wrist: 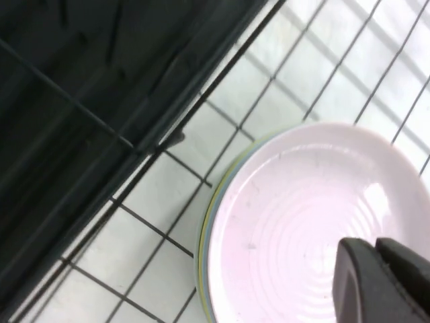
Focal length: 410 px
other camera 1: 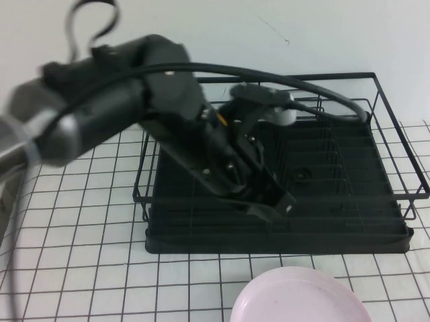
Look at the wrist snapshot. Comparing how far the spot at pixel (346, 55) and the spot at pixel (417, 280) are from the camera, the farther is the spot at pixel (346, 55).
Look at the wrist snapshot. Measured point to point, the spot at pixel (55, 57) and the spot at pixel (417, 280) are 265mm apart.
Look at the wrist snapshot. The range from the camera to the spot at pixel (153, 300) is 325mm.
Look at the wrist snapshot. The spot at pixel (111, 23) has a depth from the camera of 296mm.
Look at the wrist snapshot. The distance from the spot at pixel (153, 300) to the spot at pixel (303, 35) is 279mm.
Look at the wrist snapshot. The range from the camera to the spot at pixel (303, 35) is 401mm.
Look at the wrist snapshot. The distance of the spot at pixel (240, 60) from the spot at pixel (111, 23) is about 123mm.
